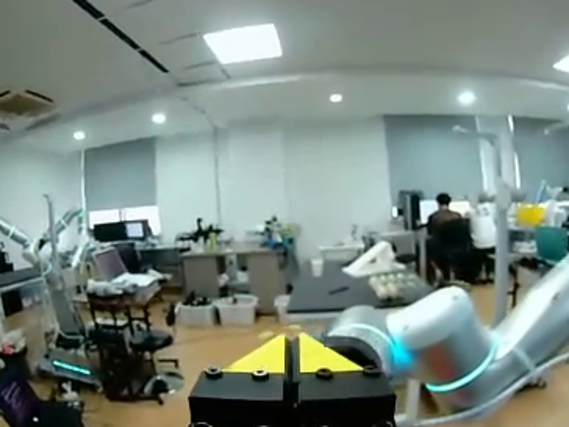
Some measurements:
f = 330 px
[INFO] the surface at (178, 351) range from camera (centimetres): 266.8
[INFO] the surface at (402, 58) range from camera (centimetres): 303.7
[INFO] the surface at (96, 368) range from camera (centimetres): 185.1
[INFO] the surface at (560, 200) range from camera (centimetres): 393.2
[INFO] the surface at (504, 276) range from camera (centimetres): 176.7
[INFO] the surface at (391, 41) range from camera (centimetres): 266.6
